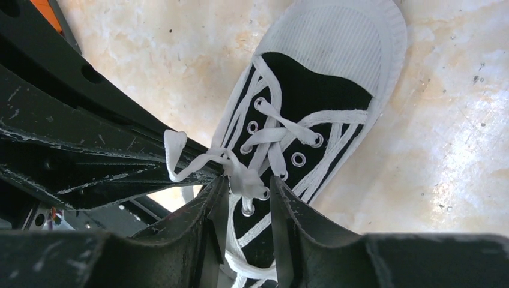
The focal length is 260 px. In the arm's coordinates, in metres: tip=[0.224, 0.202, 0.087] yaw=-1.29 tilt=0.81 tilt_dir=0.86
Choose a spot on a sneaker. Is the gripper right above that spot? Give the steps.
Sneaker: pixel (313, 89)
Where the gripper would land: (251, 179)
Gap right in the image ≈ 0.026 m
Gap up in the image ≈ 0.052 m
Image right, in the arm's axes = (cos(yaw), sin(yaw)) = (cos(-1.29), sin(-1.29)) = (0.277, -0.961)
Image up, in the arm's axes = (-sin(yaw), cos(yaw)) = (0.961, 0.277)
Move = gap right · image right + gap up · image up = 0.026 · (0.277, -0.961) + 0.052 · (0.961, 0.277) = (0.057, -0.011) m
Goal = tip + move = (0.224, 0.202) + (0.057, -0.011) = (0.281, 0.191) m
Distance to move = √(0.057² + (-0.011)²) = 0.058 m
Lined up (within 0.02 m)? 0.058 ≥ 0.02, so no
